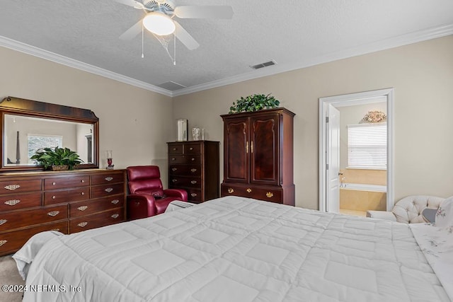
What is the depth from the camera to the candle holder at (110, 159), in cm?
388.5
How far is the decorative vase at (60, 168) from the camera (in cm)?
313.5
